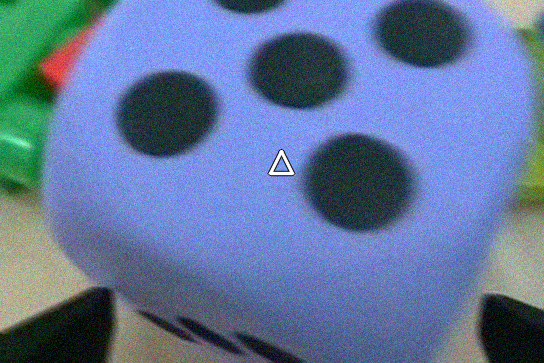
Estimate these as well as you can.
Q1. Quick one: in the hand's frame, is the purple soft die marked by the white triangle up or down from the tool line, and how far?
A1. up by 38 millimeters

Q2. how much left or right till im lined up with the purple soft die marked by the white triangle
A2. left by 6 millimeters

